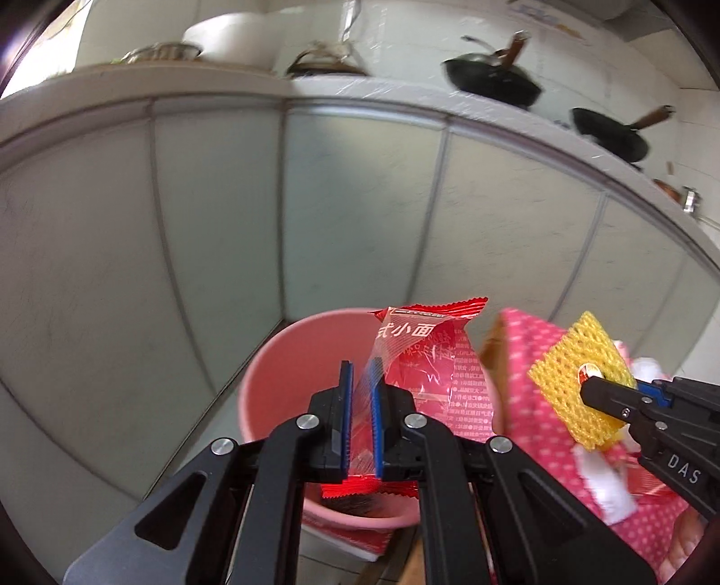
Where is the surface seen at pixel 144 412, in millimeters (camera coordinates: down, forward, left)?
(215, 364, 399)

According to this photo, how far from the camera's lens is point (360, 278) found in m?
0.718

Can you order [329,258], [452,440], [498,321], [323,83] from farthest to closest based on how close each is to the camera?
1. [329,258]
2. [323,83]
3. [498,321]
4. [452,440]

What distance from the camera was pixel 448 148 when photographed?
48.6 centimetres

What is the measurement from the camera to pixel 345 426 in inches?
3.11

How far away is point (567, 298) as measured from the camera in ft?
1.820

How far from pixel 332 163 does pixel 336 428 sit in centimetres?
60.4

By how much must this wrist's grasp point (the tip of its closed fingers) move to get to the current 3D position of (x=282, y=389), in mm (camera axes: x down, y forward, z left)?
(60, 133, 79)

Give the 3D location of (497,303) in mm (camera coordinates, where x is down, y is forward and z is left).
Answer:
(17, 630, -339)

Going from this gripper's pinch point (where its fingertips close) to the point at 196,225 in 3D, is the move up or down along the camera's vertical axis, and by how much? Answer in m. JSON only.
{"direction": "up", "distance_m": 0.160}

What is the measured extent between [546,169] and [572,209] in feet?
0.348

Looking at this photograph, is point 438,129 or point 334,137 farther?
point 334,137

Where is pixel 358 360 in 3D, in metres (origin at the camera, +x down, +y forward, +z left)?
(0.076, 0.323, 0.002)

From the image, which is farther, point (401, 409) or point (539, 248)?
point (539, 248)

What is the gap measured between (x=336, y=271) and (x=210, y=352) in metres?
0.378

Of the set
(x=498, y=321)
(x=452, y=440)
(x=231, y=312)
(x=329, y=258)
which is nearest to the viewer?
(x=452, y=440)

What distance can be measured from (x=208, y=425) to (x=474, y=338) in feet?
2.413

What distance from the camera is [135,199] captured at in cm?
27.5

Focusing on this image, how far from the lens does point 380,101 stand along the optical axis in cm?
46.7

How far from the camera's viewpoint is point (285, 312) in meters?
0.867

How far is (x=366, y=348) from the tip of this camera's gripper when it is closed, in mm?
188

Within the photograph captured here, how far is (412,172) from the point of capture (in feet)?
1.760

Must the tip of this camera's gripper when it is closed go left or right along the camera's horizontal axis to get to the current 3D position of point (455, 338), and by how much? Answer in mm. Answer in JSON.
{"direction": "right", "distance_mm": 52}

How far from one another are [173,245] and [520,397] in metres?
0.515

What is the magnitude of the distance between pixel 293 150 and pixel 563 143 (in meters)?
0.600

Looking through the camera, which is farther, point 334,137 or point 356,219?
point 356,219

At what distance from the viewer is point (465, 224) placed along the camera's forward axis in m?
0.560
